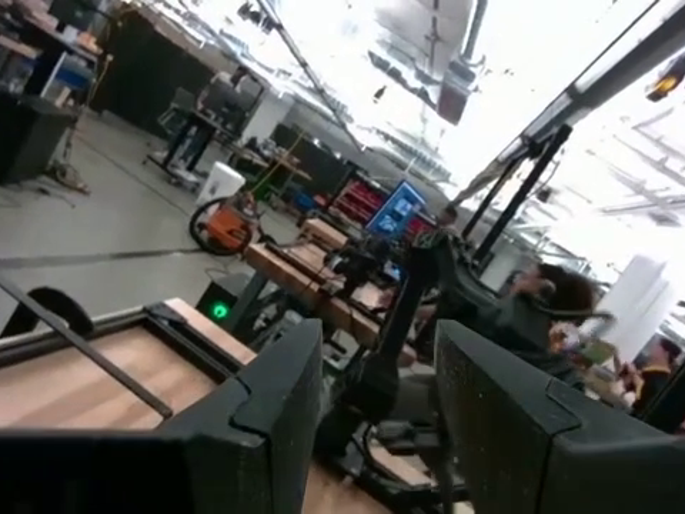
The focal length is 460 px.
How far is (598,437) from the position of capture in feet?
0.18

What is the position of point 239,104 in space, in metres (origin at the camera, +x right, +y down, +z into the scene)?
(-1.219, -1.792, 5.449)

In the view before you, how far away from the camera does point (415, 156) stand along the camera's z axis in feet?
17.35

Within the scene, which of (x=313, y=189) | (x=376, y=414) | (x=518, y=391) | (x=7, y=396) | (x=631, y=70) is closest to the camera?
(x=518, y=391)

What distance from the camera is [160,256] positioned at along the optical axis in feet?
11.82

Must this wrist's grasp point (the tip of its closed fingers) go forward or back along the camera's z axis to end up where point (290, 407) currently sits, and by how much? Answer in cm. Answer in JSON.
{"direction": "back", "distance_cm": 4.2}

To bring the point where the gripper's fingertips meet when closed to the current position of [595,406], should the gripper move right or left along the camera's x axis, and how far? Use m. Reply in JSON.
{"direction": "right", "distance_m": 0.026}

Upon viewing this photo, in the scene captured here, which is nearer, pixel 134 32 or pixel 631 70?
pixel 631 70

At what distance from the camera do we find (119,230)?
358.1 centimetres

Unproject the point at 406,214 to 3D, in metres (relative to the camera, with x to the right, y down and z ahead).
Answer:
(0.450, -0.298, 3.281)

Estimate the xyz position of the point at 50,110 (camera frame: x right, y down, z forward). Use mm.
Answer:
(-2057, -1031, 3232)

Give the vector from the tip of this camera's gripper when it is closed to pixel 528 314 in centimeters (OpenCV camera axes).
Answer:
(18.7, 4.1, 37.8)

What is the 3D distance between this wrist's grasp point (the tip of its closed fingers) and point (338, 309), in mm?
1706

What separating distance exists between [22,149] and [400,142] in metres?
3.64

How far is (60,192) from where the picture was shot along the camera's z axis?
11.784ft

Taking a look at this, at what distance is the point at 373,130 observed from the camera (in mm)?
5323

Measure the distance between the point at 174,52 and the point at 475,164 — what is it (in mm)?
3745

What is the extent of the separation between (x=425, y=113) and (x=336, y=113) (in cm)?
102.9

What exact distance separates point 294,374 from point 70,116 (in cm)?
414.1

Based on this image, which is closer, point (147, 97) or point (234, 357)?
point (234, 357)

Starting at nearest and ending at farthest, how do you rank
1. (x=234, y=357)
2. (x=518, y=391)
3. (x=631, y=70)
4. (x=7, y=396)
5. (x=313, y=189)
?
(x=518, y=391), (x=7, y=396), (x=234, y=357), (x=631, y=70), (x=313, y=189)

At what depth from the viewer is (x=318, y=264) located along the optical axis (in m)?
2.18

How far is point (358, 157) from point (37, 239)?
11.331 ft

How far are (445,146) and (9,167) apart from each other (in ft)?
13.38

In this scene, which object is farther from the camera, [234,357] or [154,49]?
[154,49]

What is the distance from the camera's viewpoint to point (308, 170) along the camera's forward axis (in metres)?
5.27

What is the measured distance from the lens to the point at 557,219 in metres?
4.89
